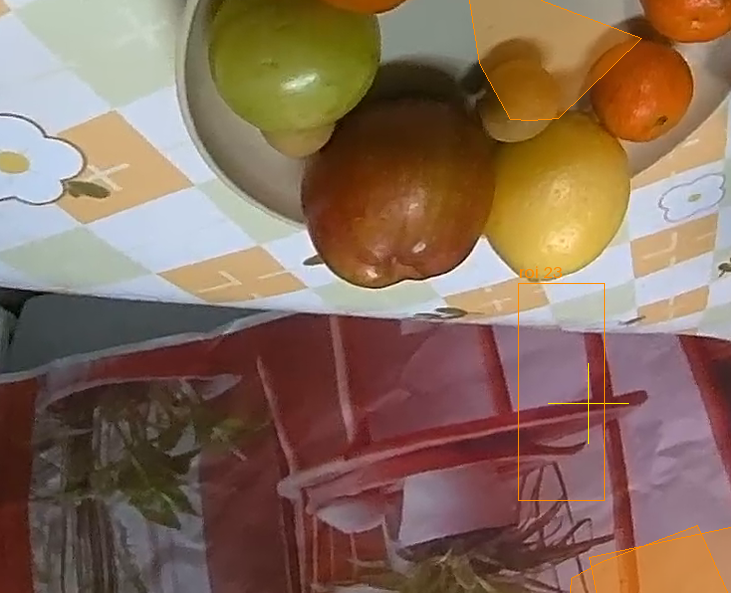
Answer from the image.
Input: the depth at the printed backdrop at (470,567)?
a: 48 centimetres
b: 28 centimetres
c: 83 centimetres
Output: c
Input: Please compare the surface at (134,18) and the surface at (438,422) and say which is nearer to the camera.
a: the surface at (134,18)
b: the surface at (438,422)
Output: a
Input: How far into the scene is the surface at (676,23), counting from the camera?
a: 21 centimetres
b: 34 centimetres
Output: a
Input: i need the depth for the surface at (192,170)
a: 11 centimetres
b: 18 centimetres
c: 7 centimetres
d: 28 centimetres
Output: d
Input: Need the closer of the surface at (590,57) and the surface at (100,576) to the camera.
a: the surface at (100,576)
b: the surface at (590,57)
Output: b
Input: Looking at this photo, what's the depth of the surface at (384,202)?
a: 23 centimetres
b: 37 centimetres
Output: a
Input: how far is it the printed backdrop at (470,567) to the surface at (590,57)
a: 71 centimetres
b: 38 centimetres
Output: a
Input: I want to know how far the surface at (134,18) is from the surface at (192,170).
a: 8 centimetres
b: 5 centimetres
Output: a
